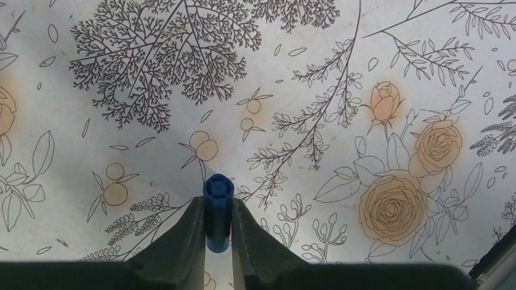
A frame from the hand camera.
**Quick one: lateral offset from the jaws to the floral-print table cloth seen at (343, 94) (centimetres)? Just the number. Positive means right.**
+6

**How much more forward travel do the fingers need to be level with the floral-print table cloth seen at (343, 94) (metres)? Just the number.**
0.04

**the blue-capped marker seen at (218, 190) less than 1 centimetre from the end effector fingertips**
no

